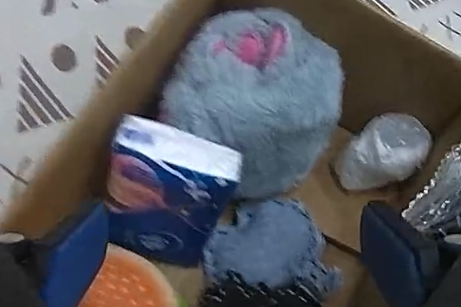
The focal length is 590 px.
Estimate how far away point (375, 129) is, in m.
0.288
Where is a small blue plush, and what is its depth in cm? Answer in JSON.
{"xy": [265, 244], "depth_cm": 26.8}
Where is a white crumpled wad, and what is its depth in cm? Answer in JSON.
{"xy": [383, 150], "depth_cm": 28.3}
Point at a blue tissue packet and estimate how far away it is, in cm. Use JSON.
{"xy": [170, 185], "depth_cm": 22.6}
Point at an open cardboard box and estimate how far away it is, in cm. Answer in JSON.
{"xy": [446, 67], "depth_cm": 26.8}
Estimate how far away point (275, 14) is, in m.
0.290
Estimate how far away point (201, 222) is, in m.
0.240
